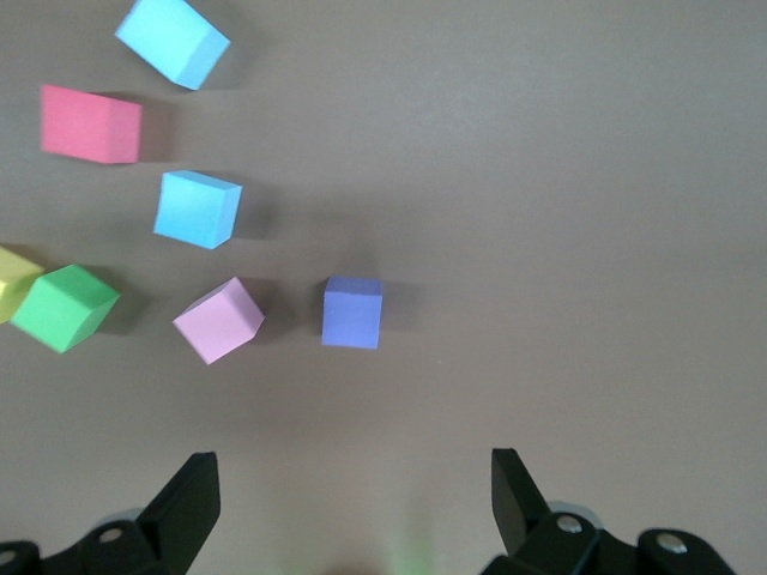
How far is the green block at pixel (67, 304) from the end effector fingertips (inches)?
17.6 inches
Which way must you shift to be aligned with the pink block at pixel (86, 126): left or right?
Left
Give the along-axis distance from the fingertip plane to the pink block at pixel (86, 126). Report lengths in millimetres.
286 millimetres
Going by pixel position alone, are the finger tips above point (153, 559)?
Yes
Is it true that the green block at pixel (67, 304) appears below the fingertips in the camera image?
No
